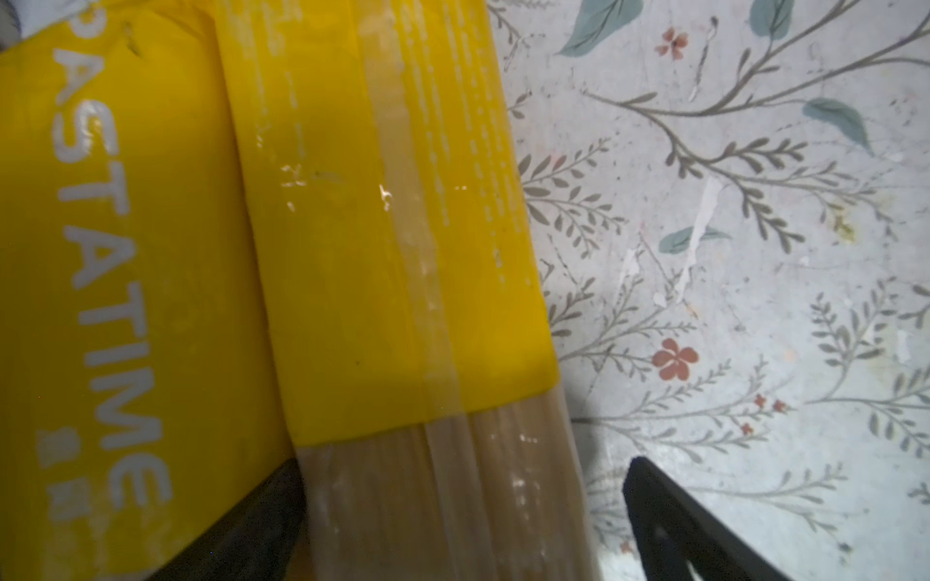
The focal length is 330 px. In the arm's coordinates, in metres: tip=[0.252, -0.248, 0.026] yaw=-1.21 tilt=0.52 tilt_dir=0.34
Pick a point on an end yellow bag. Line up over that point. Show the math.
End yellow bag: pixel (143, 436)
Spot straight below the gripper: (465, 474)
Error right in the image ≈ -0.082 m
Error up in the image ≈ 0.014 m
Image right, in the arm's axes = (cos(yaw), sin(yaw)) = (cos(-1.21), sin(-1.21)) = (0.353, -0.936)
Image up, in the arm's axes = (-sin(yaw), cos(yaw)) = (0.936, 0.353)
Move = error right · image right + error up · image up = -0.082 · (0.353, -0.936) + 0.014 · (0.936, 0.353) = (-0.016, 0.082) m
Target = tip + move = (0.252, -0.248) + (-0.016, 0.082) = (0.236, -0.166) m
Length of the move = √((-0.016)² + 0.082²) = 0.084 m
Lined up before moving (within 0.02 m)? 0.084 ≥ 0.02, so no
